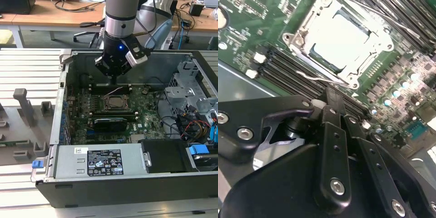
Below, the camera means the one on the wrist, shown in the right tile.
What's the distance from my viewpoint to the cpu at <339, 39>?
(A) 0.184m
(B) 0.104m
(A) 0.184m
Which one is closer to the lens, the spot at <374, 95> or the spot at <352, 201>, in this image?
(A) the spot at <374, 95>
(B) the spot at <352, 201>
(B) the spot at <352, 201>
How far are the spot at <414, 146> and the spot at <374, 95> from each other?
(A) 0.044m
(B) 0.094m
(B) 0.094m
Let me know the depth of the spot at <415, 141>.
(A) 0.251m
(B) 0.143m
(A) 0.251m
